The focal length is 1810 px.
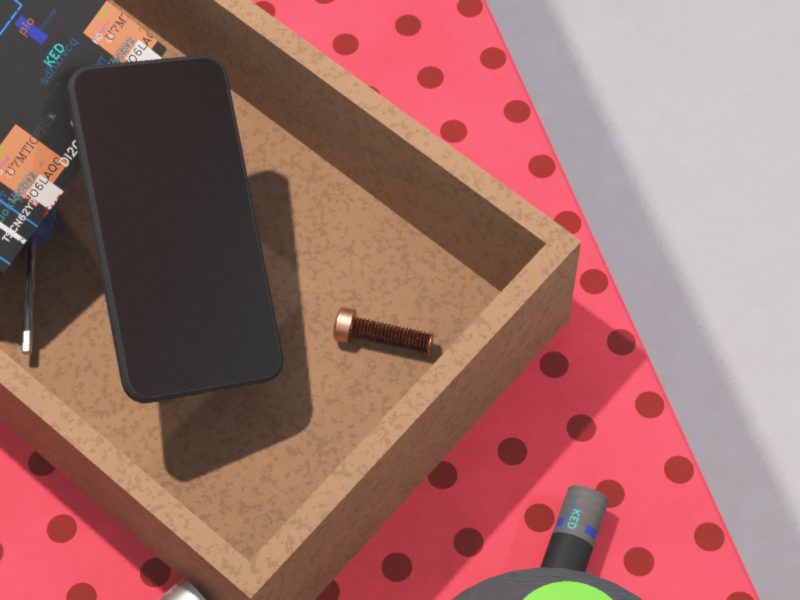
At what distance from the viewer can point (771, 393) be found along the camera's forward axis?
1.56 m

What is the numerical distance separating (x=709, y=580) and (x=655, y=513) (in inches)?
1.42

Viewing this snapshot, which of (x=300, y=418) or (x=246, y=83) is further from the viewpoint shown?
(x=246, y=83)

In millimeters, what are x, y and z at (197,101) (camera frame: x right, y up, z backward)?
(-86, 84, -769)

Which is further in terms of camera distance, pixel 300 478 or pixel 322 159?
pixel 322 159

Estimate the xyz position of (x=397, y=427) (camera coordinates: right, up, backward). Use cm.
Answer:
(-0.1, -5.0, -71.0)

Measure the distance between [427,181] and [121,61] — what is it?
0.460 feet

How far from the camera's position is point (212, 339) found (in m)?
0.75

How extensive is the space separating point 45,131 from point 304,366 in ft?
0.50

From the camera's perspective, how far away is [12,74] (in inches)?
29.52

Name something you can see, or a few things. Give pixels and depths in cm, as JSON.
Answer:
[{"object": "phone", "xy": [174, 227], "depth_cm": 75.5}]

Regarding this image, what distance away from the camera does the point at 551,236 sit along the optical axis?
29.38 inches

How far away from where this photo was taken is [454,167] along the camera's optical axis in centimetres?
76.2

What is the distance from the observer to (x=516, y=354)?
0.77 m

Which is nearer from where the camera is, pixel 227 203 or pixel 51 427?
pixel 51 427

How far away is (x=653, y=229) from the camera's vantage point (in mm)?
1637

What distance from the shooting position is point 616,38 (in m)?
1.73

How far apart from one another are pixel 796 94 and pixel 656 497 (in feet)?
3.28
